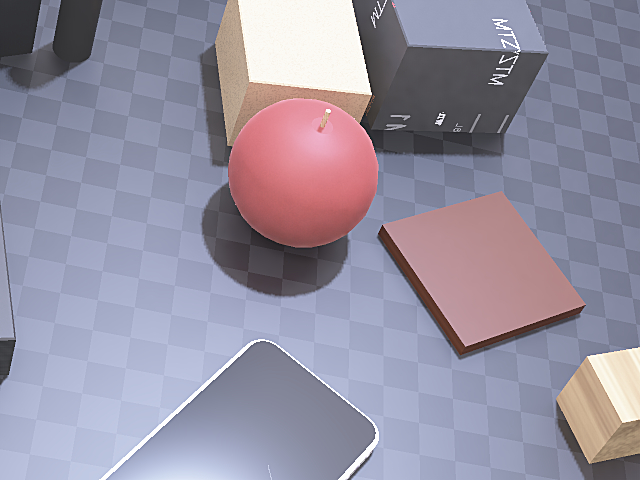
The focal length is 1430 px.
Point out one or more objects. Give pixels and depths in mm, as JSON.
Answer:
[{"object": "box", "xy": [289, 57], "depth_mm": 720}]

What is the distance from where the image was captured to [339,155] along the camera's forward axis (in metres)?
0.663

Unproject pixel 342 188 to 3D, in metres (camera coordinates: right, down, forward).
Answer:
(0.010, -0.024, 0.663)

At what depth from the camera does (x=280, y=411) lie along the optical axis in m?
0.632

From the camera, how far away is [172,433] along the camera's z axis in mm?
609

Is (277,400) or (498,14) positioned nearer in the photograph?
(277,400)

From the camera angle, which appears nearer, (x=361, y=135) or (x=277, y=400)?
(x=277, y=400)

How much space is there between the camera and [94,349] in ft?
2.084

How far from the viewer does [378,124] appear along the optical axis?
77.2cm

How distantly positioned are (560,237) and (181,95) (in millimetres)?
216

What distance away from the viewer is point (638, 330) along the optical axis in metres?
0.736

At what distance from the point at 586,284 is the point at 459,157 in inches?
3.91

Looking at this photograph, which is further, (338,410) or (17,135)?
(17,135)

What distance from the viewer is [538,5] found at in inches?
35.00

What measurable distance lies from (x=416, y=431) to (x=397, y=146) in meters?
0.181

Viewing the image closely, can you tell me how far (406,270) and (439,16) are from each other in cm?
13.9

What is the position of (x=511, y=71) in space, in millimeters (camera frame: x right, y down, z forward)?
(102, -90, 762)

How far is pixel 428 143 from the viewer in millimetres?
781
